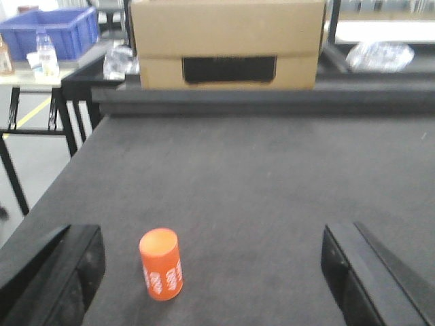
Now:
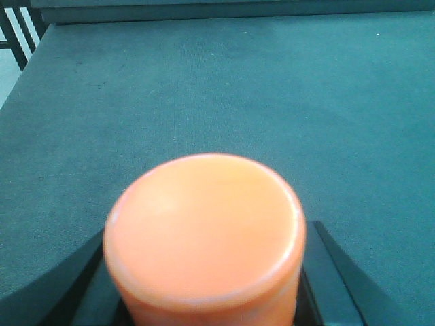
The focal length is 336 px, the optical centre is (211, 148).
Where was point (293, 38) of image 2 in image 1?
[335, 136]
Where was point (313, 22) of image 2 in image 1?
[354, 122]
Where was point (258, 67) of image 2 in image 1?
[301, 161]
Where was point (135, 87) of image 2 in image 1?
[178, 174]
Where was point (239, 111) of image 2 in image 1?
[283, 203]
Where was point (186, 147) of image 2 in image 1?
[226, 236]
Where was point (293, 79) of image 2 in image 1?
[338, 174]
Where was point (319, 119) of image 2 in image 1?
[372, 217]
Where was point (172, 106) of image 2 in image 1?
[214, 194]
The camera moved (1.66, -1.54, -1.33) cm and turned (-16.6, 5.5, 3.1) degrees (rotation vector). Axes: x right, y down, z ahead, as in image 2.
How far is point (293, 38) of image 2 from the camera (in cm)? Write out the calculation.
In image 1: (335, 136)
Lens distortion: small
With the camera's turn undone = (335, 136) rotated by (16.6, -5.5, -3.1) degrees = (302, 30)
Disparity in x = 302 − 293 = 9 px, too small to triangulate
Depth by eye ≈ 79.9 cm
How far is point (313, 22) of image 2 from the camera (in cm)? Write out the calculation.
In image 1: (354, 122)
Lens distortion: small
With the camera's turn undone = (354, 122) rotated by (16.6, -5.5, -3.1) degrees = (321, 14)
Disparity in x = 321 − 313 = 8 px, too small to triangulate
Depth by eye ≈ 85.3 cm
